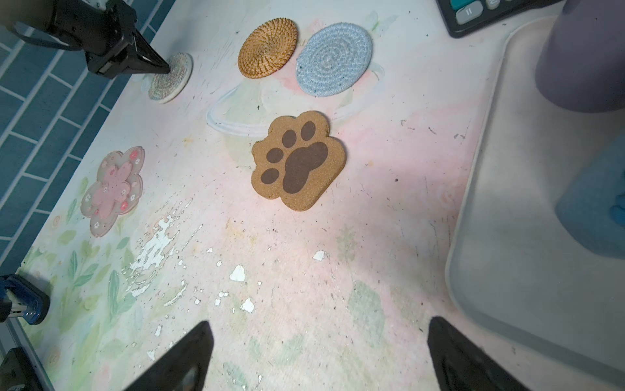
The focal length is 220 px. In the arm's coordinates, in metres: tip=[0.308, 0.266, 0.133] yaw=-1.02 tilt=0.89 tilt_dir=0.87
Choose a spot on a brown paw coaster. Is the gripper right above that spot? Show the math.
Brown paw coaster: at (300, 158)
Where the gripper would land: (363, 311)
Offset right in the picture ≈ -0.061 m
Offset up in the picture ≈ 0.157 m
Picture right, in the arm's axes = (cos(yaw), sin(yaw)) = (cos(-1.02), sin(-1.02)) = (0.523, -0.852)
Picture up, in the arm's axes = (-sin(yaw), cos(yaw)) = (0.852, 0.523)
Move = offset right * picture right + offset up * picture up = -0.061 * (0.523, -0.852) + 0.157 * (0.852, 0.523) = (0.102, 0.134) m
Goal = tip + move = (0.308, 0.266) + (0.102, 0.134) = (0.410, 0.400) m
Length of the move = sqrt(0.102^2 + 0.134^2) = 0.168 m
Lined up (within 0.02 m)? 0.168 >= 0.02, so no
